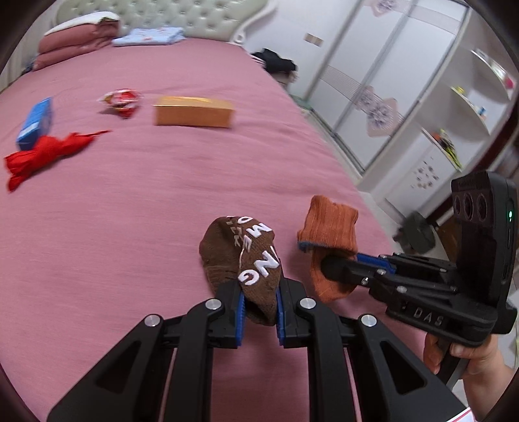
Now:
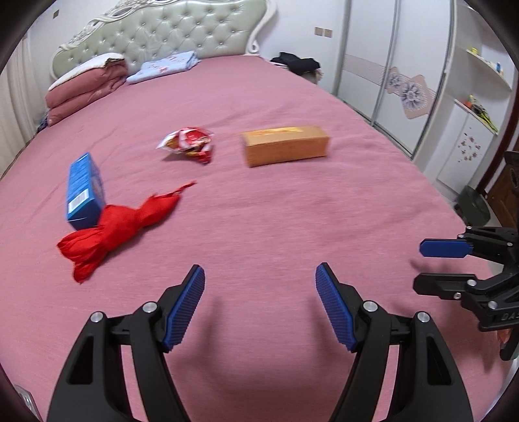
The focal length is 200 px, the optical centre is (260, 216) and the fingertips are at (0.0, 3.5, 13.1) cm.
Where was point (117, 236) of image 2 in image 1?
[42, 157]
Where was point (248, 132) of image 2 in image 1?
[164, 97]
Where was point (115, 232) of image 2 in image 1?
[41, 154]
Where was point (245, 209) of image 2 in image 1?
[134, 152]
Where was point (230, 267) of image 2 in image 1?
[100, 189]
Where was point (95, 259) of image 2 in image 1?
[25, 173]
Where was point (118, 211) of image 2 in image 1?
[48, 139]
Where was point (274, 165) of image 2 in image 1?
[177, 126]
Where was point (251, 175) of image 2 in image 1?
[154, 131]
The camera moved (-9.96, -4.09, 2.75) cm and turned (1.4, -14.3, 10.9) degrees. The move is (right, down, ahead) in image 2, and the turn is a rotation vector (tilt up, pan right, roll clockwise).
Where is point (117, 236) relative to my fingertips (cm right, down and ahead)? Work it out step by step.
Match in image 1: (42, 157)
Lens distortion: too large to triangulate
Depth ~ 16.1 cm
Right of the camera ~ -14.2 cm
Down from the camera ~ 2.0 cm
Offset = (right, down, depth) - fingertips = (-14.2, 2.0, 16.1) - (0.0, 3.5, 13.1) = (-14.2, -1.5, 3.0) cm
Would the fingertips close on that exact spot? no
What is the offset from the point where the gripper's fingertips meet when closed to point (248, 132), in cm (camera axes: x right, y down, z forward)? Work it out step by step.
Match in image 1: (164, 97)
Lens distortion: too large to triangulate
Depth ~ 25.2 cm
Right of the camera ~ -1.5 cm
Down from the camera ~ -11.3 cm
Offset = (right, down, depth) - fingertips = (-1.5, -11.3, 25.2) - (0.0, 3.5, 13.1) = (-1.5, -14.8, 12.1) cm
Would the fingertips close on that exact spot? no
